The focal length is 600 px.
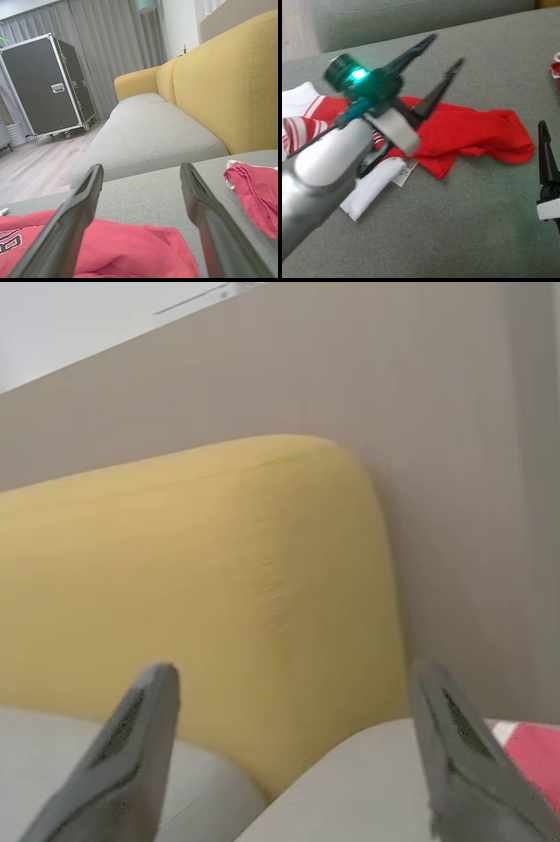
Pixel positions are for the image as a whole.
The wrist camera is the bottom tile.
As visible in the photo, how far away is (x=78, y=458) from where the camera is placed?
129.7 centimetres

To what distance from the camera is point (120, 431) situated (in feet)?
3.947

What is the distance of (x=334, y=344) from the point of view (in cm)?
89.7

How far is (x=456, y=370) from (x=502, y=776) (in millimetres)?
808

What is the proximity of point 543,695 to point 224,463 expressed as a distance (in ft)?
1.873

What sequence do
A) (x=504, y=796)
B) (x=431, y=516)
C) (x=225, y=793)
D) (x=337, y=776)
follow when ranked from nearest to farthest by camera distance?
(x=504, y=796), (x=337, y=776), (x=225, y=793), (x=431, y=516)

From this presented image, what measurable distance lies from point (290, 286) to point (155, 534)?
1.413 feet

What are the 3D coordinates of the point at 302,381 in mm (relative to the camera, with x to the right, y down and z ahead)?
(35, -269, 943)

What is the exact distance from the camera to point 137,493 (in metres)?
0.795

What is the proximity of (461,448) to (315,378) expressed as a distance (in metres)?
0.246

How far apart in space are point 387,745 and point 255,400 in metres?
0.616

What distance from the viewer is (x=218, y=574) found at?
2.296ft

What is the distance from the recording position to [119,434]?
47.60 inches

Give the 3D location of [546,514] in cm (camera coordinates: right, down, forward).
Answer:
(39.6, -7.0, 89.7)

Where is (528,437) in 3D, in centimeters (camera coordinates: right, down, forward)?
(33.5, -16.6, 82.7)

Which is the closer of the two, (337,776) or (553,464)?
(337,776)

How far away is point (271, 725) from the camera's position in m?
0.717

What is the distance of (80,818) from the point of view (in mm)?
70

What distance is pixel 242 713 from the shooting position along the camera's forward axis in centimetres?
72.7

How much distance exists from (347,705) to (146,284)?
1.092m

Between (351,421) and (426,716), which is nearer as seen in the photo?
(426,716)

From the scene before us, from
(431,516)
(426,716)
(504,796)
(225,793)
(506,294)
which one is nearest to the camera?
(504,796)
